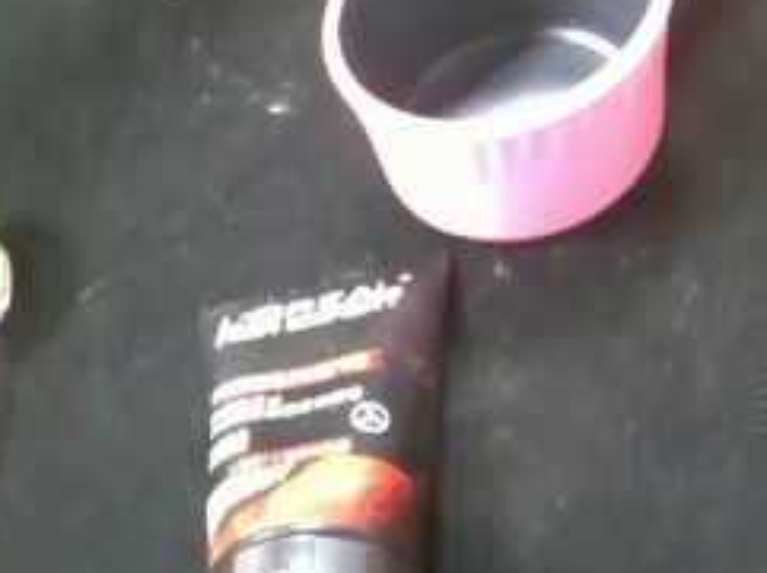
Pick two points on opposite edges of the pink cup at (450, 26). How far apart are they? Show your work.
Actual size ≈ 8.7 cm
Edge pixels: (326, 20), (666, 39)
Size in the image = √((666 - 326)² + (39 - 20)²) = 341 px
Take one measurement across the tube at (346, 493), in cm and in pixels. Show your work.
Actual size ≈ 5.2 cm
Edge pixels: (208, 493), (428, 493)
Size in the image = 428 - 208 = 220 px
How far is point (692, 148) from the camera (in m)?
0.285
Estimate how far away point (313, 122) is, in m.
0.334
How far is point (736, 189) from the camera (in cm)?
27.5
